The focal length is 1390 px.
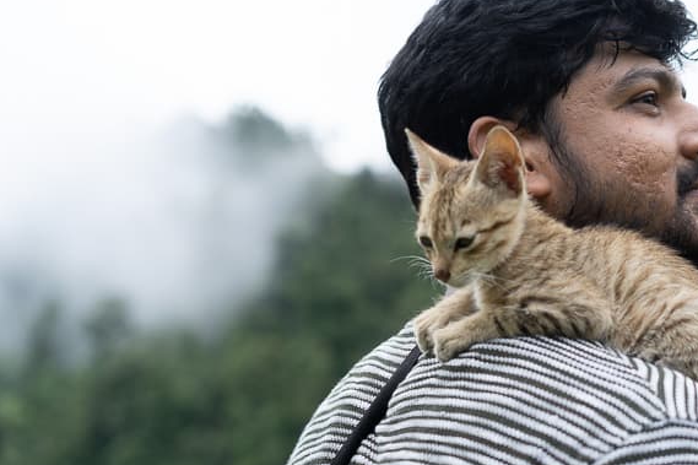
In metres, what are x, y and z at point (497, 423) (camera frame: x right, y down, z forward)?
(0.24, 0.31, 2.24)

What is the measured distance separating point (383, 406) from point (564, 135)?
947mm

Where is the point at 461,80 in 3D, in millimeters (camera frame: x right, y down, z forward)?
(278, -374, 3431)

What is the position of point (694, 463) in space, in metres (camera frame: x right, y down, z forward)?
(0.52, 0.35, 2.07)

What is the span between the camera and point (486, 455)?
7.28 feet

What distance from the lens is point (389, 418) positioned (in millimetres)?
2526

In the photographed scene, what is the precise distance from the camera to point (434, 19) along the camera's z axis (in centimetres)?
352

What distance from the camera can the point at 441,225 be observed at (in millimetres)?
3454

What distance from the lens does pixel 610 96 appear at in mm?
3306

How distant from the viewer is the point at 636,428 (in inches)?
83.0

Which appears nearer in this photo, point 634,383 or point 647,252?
point 634,383

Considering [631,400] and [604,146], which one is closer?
[631,400]

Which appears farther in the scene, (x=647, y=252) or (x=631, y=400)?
(x=647, y=252)

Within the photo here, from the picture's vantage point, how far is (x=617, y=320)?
315cm

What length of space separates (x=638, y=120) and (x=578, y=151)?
6.3 inches

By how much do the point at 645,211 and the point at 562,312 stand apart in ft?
1.60

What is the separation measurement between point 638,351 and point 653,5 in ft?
2.98

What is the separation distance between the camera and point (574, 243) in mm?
3320

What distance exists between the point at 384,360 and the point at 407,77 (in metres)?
0.84

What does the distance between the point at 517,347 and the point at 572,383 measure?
184 mm

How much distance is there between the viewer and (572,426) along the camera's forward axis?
7.05 feet
